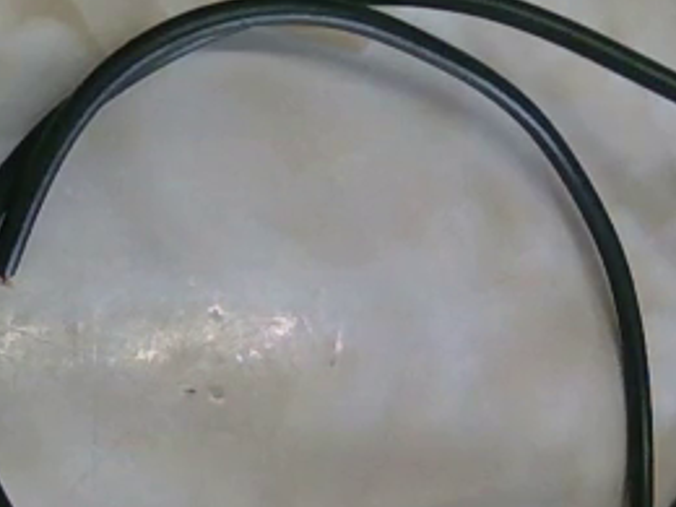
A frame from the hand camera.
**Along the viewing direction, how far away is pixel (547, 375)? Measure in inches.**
5.8

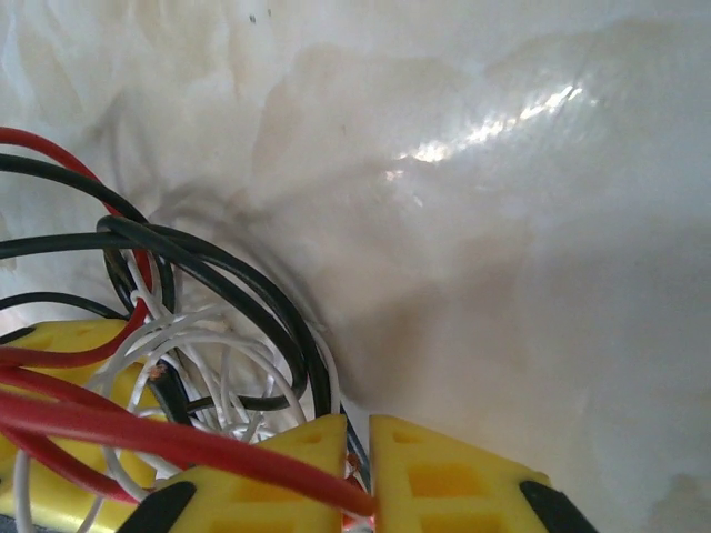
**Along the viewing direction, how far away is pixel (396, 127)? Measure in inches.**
2.5

